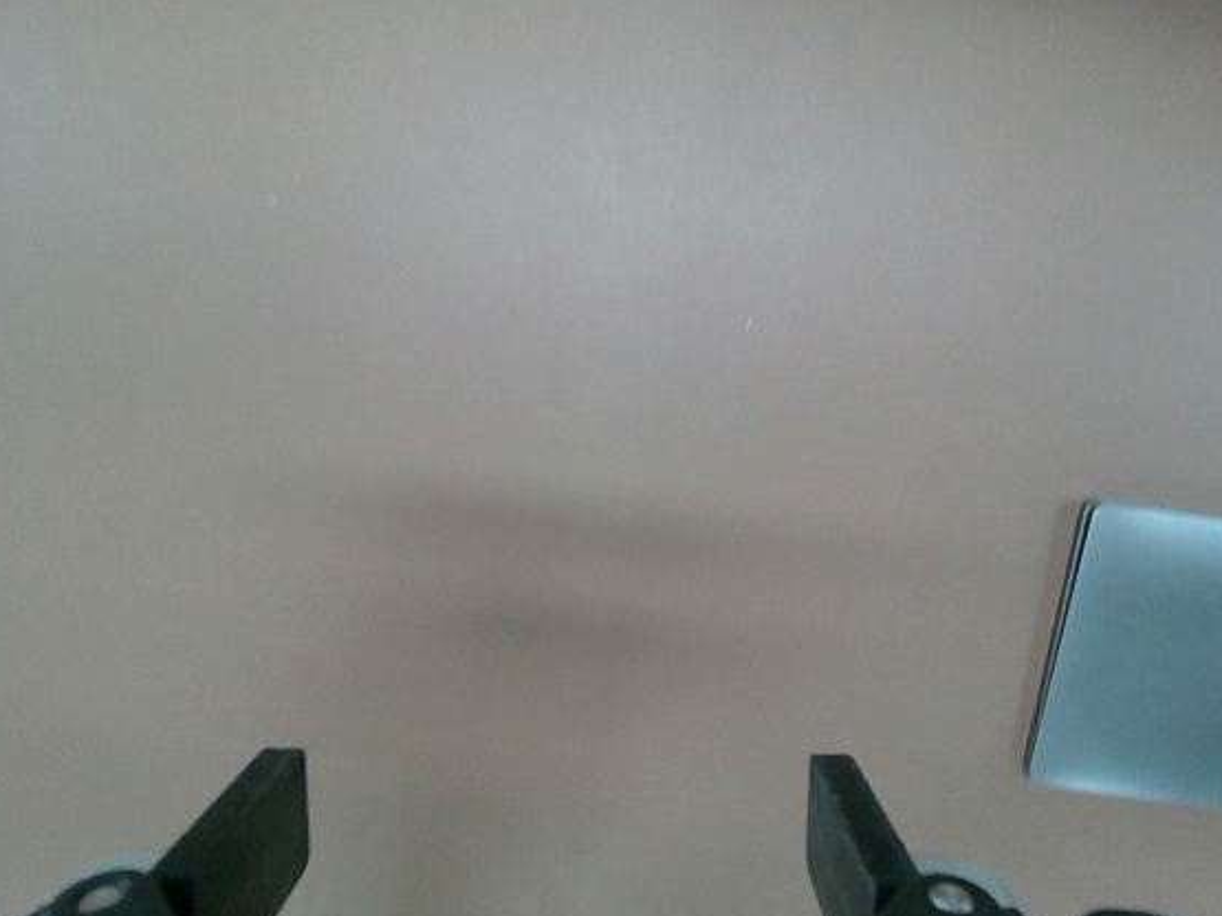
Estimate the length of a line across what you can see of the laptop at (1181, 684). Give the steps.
Real span ≈ 21.1 cm
Edge pixels: (1167, 800), (1202, 516)
Span in the image = √((1202 − 1167)² + (800 − 516)²) = 286 px
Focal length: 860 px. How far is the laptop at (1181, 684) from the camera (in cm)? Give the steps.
Depth = focal length × real span ÷ span in the image = 860 × 21.1 ÷ 286 = 63.4 cm
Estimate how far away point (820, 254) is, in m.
0.56
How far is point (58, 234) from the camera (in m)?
0.56
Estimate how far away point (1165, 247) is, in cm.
55.5
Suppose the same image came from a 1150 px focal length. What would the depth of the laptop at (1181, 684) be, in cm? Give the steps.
Depth = focal length × real span ÷ span in the image = 1150 × 21.1 ÷ 286 = 84.8 cm
